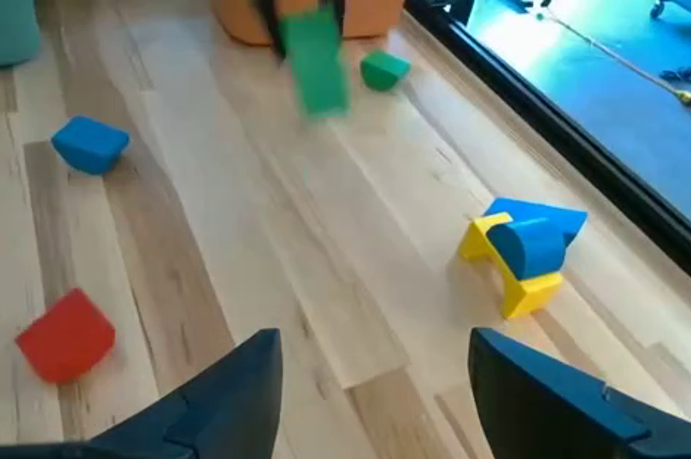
Counting the blue block @ (x=89, y=141) and the small green block @ (x=383, y=68), how many lie further left in the image than the small green block @ (x=383, y=68): none or one?
one

Suppose a caption reads 'the blue block @ (x=89, y=141) appears on the right side of the yellow arch block @ (x=528, y=293)'. Is the caption in error?
yes

Making a two-panel strip of the small green block @ (x=383, y=68) and the yellow arch block @ (x=528, y=293) arranged as they are in the photo, which panel goes on the right, the yellow arch block @ (x=528, y=293) or the small green block @ (x=383, y=68)?
the yellow arch block

A robot ignoring depth compares the image sizes of the small green block @ (x=383, y=68) and the yellow arch block @ (x=528, y=293). Would it underestimate or overestimate the true size of the yellow arch block @ (x=528, y=293) relative to the small green block @ (x=383, y=68)?
overestimate

With pixel rows counted downward from the top edge, which has the smaller row number, the blue block @ (x=89, y=141) or the red block @ (x=67, y=340)?
the blue block

Which vertical rule-of-thirds line is the red block @ (x=67, y=340) farther from: right or left?
right

